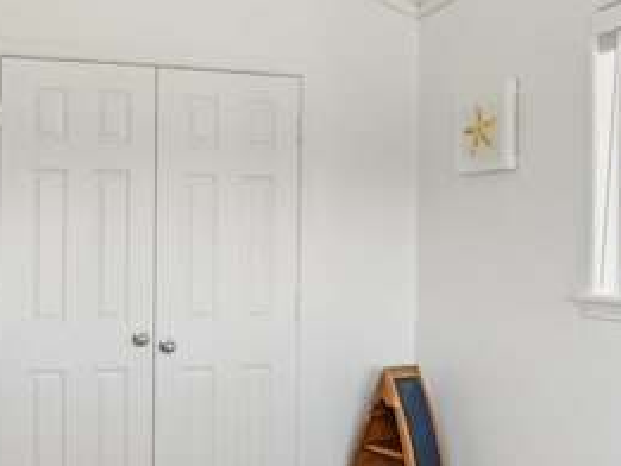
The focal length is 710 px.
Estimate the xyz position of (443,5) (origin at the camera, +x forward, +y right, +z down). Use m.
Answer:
(3.16, 0.53, -0.95)

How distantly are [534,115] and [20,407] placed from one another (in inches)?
87.1

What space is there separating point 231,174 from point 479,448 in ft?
4.82

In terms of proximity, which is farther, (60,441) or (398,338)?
(398,338)

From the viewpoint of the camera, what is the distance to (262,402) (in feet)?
10.00

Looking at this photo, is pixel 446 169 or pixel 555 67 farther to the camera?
pixel 446 169

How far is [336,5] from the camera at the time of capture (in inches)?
126

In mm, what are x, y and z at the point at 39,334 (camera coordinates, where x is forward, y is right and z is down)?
(2684, -1093, 407)

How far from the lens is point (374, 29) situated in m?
3.28

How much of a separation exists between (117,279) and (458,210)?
4.69ft

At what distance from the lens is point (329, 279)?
3181 millimetres

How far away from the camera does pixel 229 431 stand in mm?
2981

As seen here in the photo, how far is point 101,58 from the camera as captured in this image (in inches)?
110

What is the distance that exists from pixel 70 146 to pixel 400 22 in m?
1.59

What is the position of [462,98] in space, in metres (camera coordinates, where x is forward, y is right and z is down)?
(3.00, 0.58, -0.53)

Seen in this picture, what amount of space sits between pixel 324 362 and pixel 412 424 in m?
0.45

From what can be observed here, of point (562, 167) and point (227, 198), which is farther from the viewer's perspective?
point (227, 198)

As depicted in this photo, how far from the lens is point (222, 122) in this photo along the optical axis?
3.00m

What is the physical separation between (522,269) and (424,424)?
768mm

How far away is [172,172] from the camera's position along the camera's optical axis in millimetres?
2904

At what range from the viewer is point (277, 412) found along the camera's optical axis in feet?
10.0
